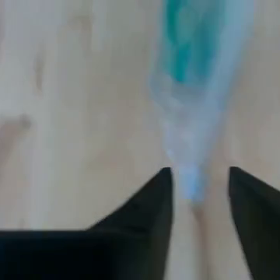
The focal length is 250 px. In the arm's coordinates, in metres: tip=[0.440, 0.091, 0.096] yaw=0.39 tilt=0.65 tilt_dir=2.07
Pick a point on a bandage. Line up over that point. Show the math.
Bandage: pixel (183, 39)
Where the gripper would land: (201, 195)
Offset right in the picture ~ -0.014 m
Offset up in the picture ~ 0.143 m
Picture right, in the arm's axes = (cos(yaw), sin(yaw)) = (cos(0.39), sin(0.39)) = (0.925, 0.380)
Picture up, in the arm's axes = (-sin(yaw), cos(yaw)) = (-0.380, 0.925)
Move = offset right * picture right + offset up * picture up = -0.014 * (0.925, 0.380) + 0.143 * (-0.380, 0.925) = (-0.067, 0.127) m
New position = tip + move = (0.440, 0.091) + (-0.067, 0.127) = (0.373, 0.218) m
Length of the move = sqrt((-0.067)**2 + 0.127**2) = 0.144 m
Lined up to begin with (within 0.02 m)? 0.144 >= 0.02, so no
